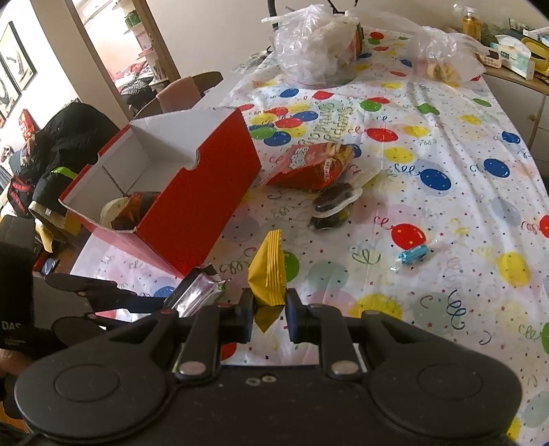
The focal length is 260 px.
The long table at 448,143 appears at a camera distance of 331mm.
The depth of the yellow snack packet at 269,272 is 135mm.
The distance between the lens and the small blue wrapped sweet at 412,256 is 237mm.
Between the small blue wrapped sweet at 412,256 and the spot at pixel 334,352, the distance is 215mm.
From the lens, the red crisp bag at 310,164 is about 317mm away.
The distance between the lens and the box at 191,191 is 272mm.
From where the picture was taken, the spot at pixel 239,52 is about 968mm away.
